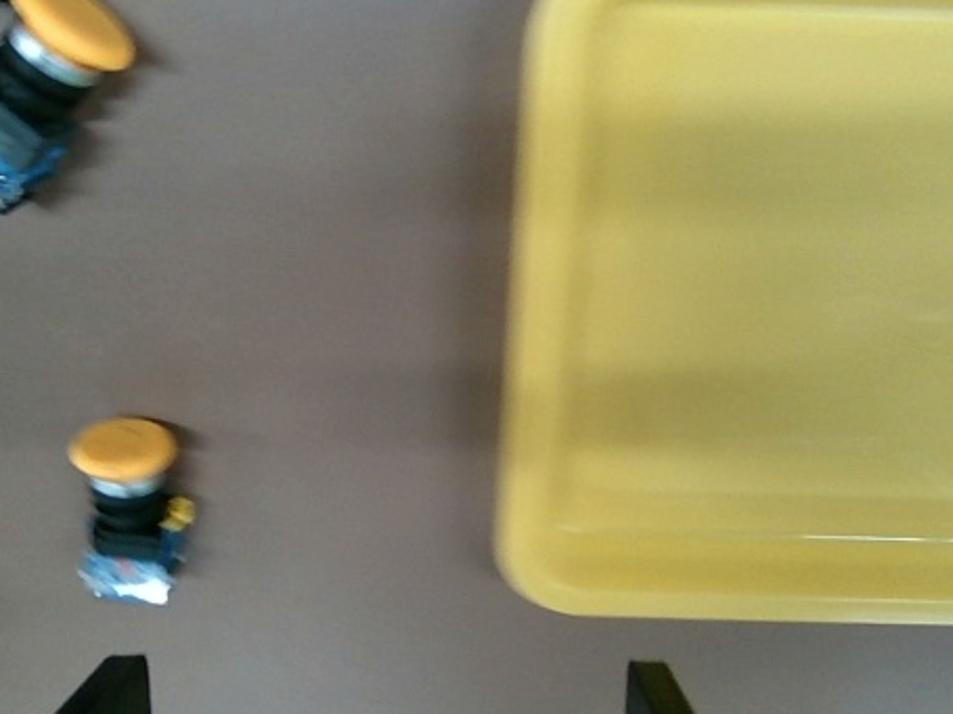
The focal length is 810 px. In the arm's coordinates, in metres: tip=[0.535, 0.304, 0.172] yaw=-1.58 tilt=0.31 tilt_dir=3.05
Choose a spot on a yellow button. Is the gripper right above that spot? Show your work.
Yellow button: at (72, 24)
Going straight down, the gripper lands at: (430, 353)
Error right in the image ≈ -0.107 m
Error up in the image ≈ 0.122 m
Image right, in the arm's axes = (cos(yaw), sin(yaw)) = (cos(-1.58), sin(-1.58)) = (-0.009, -1.000)
Image up, in the arm's axes = (-sin(yaw), cos(yaw)) = (1.000, -0.009)
Move = error right · image right + error up · image up = -0.107 · (-0.009, -1.000) + 0.122 · (1.000, -0.009) = (0.123, 0.106) m
Target = tip + move = (0.535, 0.304) + (0.123, 0.106) = (0.658, 0.410) m
Length of the move = √(0.123² + 0.106²) = 0.162 m
Lined up (within 0.02 m)? 0.162 ≥ 0.02, so no
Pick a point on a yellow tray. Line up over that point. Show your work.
Yellow tray: at (811, 350)
Going straight down, the gripper lands at: (430, 353)
Error right in the image ≈ 0.151 m
Error up in the image ≈ 0.002 m
Image right, in the arm's axes = (cos(yaw), sin(yaw)) = (cos(-1.58), sin(-1.58)) = (-0.009, -1.000)
Image up, in the arm's axes = (-sin(yaw), cos(yaw)) = (1.000, -0.009)
Move = error right · image right + error up · image up = 0.151 · (-0.009, -1.000) + 0.002 · (1.000, -0.009) = (0.001, -0.151) m
Target = tip + move = (0.535, 0.304) + (0.001, -0.151) = (0.536, 0.153) m
Length of the move = √(0.001² + (-0.151)²) = 0.151 m
Already lined up (within 0.02 m)? 0.151 ≥ 0.02, so no
